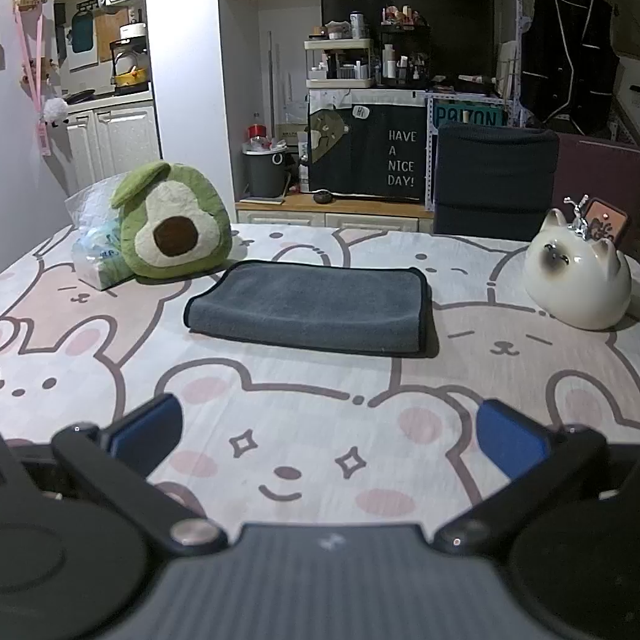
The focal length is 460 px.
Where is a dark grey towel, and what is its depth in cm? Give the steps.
Position in the image: (377, 312)
Opposite edges: (188, 301), (428, 312)
Size in pixels = √((428 − 188)² + (312 − 301)²) = 240 px
True size ≈ 29.9 cm
Depth = focal length × true size / size in pixels = 460 × 29.9 / 240 = 57.3 cm
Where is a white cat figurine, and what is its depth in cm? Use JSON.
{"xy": [578, 279], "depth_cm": 52.1}
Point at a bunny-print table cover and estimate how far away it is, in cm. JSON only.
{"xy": [288, 434], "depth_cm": 42.2}
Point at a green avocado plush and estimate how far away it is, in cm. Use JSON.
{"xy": [172, 212], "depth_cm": 66.2}
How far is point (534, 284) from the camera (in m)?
0.590
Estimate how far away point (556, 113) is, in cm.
181.8
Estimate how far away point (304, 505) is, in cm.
35.1
